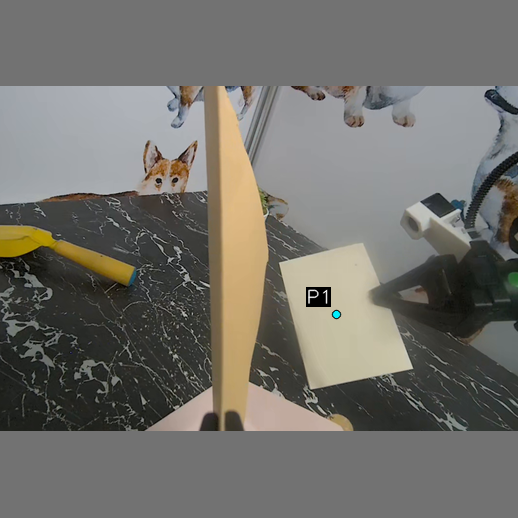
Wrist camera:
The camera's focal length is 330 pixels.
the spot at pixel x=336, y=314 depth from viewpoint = 13.9 inches
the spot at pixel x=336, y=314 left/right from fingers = right by 4.8 inches
